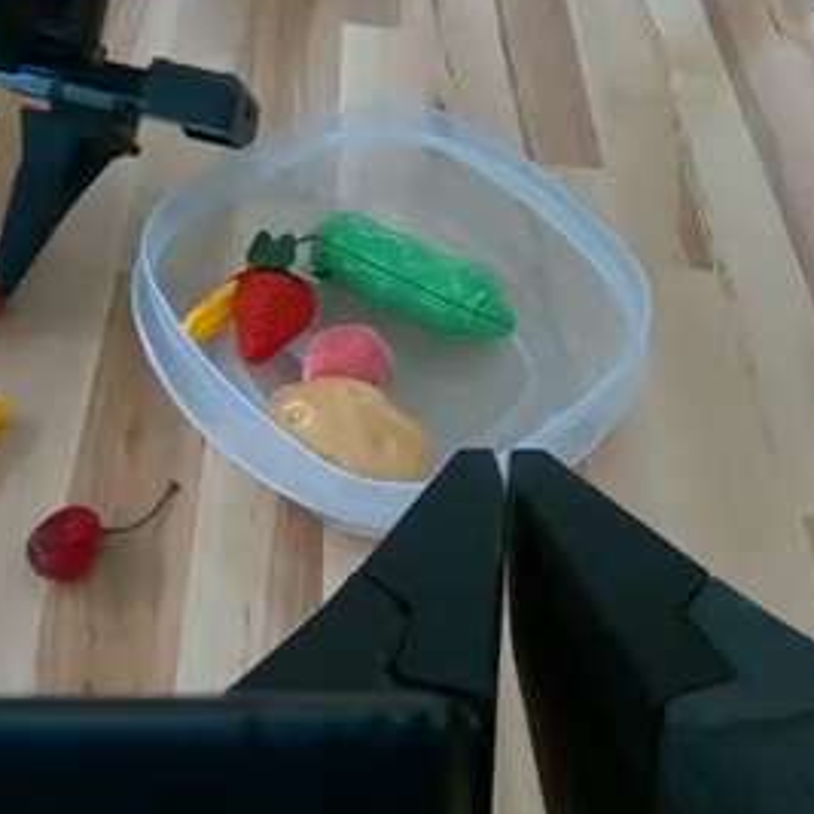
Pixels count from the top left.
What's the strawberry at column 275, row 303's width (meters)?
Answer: About 0.031 meters.
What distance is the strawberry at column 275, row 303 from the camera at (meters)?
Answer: About 0.379 meters.
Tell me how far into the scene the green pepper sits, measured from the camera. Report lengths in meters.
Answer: About 0.392 meters.
